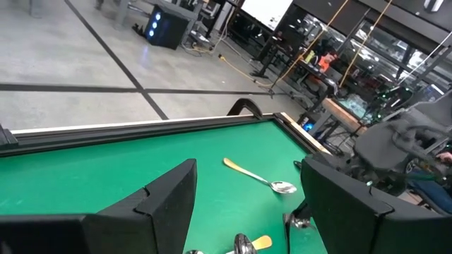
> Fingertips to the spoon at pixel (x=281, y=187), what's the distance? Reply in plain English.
From the fingertips, the distance to the spoon at pixel (x=281, y=187) comes to 0.407 m.
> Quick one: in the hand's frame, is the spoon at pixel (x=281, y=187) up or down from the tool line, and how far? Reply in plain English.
The up/down move of the end effector in its own frame that lines it up with the spoon at pixel (x=281, y=187) is 0.228 m down.
